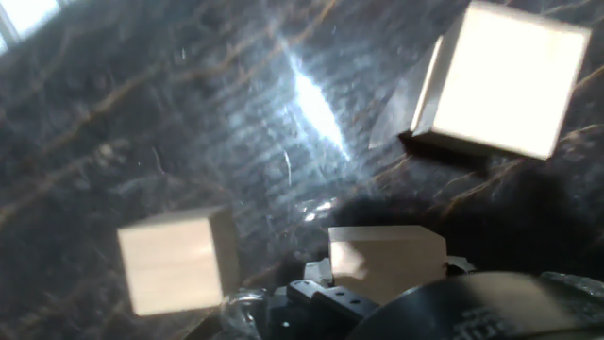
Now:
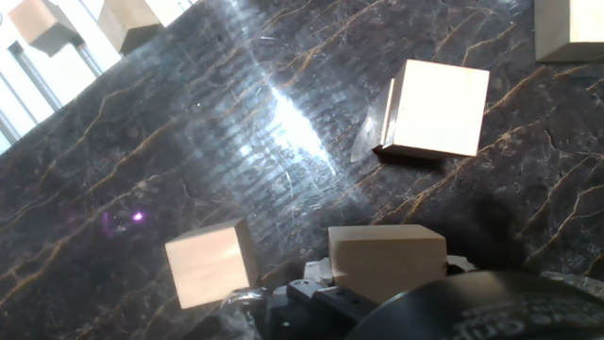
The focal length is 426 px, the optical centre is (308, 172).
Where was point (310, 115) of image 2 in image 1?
[322, 83]
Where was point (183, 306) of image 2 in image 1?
[138, 312]
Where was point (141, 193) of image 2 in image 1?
[104, 160]
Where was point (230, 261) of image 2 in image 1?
[201, 260]
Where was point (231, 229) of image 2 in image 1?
[204, 220]
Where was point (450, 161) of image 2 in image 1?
[497, 161]
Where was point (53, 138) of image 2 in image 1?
[4, 81]
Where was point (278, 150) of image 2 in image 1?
[278, 125]
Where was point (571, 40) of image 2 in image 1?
out of view
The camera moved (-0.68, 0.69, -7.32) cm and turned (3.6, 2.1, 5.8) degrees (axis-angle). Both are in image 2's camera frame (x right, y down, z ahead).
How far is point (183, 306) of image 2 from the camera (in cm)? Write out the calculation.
Match in image 1: (138, 312)
Lens distortion: small
Corrected for the turn = (138, 312) rotated by (-3.6, -2.1, -5.8) degrees = (132, 363)
Parallax in y = 363 - 306 = 57 px
Pixels from centre = 363 - 172 = 191 px
Depth = (focal length * move down - pixels from centre * move ahead) / parallax = (426 * 0.69 - 191 * (-7.32)) / 57 = (293.94 - (-1398.12)) / 57 = 1692.06 / 57 = 29.7 cm
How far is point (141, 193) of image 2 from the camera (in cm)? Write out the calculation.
Match in image 1: (104, 160)
Lens distortion: small
Corrected for the turn = (104, 160) rotated by (-3.6, -2.1, -5.8) degrees = (85, 209)
Parallax in x = 85 - 141 = -56 px
Pixels from centre = 85 - 308 = -223 px
Depth = (focal length * move right - pixels from centre * move ahead) / parallax = (426 * (-0.68) - (-223) * (-7.32)) / (-56) = (-289.68 - 1632.36) / (-56) = -1922.04 / (-56) = 34.3 cm
